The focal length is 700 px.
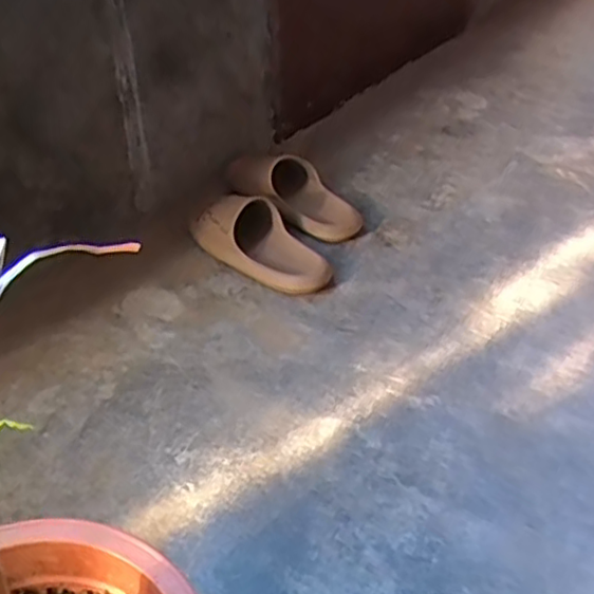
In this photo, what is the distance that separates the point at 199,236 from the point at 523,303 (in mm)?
501

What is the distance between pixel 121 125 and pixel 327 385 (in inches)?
19.43

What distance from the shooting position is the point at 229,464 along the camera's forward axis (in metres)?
0.817

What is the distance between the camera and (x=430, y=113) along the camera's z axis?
55.72 inches

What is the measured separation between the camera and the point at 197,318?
0.985 metres

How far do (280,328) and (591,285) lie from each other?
46.5 cm

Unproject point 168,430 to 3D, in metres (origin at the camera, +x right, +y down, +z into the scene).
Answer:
(-0.157, 0.163, 0.849)

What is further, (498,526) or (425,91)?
(425,91)

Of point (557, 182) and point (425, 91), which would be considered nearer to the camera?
point (557, 182)

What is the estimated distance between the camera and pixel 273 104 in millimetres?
1252

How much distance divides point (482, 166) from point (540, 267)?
276 mm

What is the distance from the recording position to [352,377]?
36.12 inches

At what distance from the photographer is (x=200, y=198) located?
1.180 metres

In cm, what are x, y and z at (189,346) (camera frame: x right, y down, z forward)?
(-14.7, 6.7, 94.9)

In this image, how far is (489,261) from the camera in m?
1.095

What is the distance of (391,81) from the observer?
149.4 centimetres

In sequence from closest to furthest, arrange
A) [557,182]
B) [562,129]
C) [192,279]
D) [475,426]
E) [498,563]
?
[498,563]
[475,426]
[192,279]
[557,182]
[562,129]

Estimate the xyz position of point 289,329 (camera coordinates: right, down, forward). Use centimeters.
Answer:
(-1.1, 4.5, 97.6)

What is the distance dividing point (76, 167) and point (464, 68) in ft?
3.038

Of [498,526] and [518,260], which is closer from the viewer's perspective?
[498,526]

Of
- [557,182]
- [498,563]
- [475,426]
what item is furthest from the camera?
[557,182]

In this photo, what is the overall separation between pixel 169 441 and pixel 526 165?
0.834 m

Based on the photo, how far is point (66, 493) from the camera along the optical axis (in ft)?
2.593
